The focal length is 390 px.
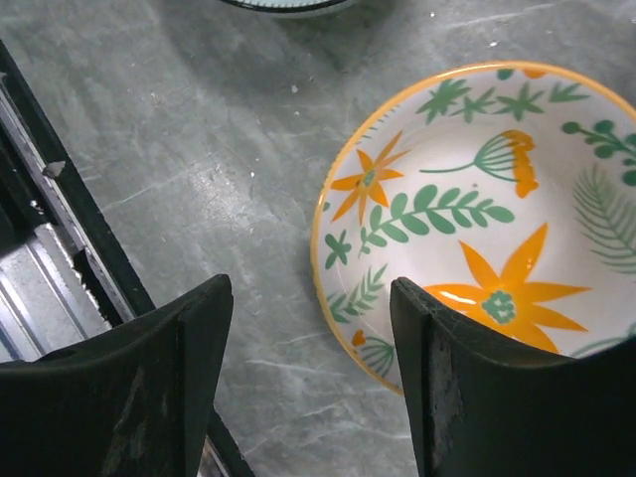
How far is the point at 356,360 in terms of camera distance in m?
0.142

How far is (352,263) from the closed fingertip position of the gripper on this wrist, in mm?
17

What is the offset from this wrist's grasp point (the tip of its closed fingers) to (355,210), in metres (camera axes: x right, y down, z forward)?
(0.015, -0.027, 0.004)

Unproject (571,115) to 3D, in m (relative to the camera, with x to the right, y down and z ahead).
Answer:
(0.083, -0.040, 0.129)

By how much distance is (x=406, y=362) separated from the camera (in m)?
0.124

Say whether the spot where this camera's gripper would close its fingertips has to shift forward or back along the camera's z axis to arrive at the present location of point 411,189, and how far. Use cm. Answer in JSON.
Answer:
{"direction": "forward", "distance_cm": 2.4}

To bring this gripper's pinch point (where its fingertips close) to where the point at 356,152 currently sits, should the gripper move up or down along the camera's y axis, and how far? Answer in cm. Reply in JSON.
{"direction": "up", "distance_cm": 4.5}

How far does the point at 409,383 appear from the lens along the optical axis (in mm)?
120

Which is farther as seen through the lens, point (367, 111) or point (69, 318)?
point (69, 318)

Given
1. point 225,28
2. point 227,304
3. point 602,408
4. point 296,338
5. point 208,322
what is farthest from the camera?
point 296,338

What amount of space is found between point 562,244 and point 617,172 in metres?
0.042

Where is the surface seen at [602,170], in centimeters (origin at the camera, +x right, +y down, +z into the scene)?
(9.9, -2.3, 13.8)

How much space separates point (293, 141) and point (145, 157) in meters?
0.075

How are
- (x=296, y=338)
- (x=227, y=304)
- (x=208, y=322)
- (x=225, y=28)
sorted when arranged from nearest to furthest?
(x=208, y=322), (x=227, y=304), (x=225, y=28), (x=296, y=338)

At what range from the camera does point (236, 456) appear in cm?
22.0

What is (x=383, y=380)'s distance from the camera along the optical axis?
0.472ft

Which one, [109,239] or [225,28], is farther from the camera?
[109,239]

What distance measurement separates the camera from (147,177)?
0.641 ft

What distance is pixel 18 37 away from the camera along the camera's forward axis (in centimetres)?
18.9

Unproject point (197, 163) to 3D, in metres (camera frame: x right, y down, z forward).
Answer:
(-0.063, -0.035, 0.191)

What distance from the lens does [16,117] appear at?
198 millimetres

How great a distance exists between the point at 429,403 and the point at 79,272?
19.4 cm

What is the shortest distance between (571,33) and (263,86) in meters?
0.136

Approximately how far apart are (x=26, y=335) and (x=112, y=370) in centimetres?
20.2

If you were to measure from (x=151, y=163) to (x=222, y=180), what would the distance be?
3.7 centimetres

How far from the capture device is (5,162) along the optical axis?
7.88 inches

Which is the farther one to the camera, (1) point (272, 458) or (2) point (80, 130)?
(1) point (272, 458)
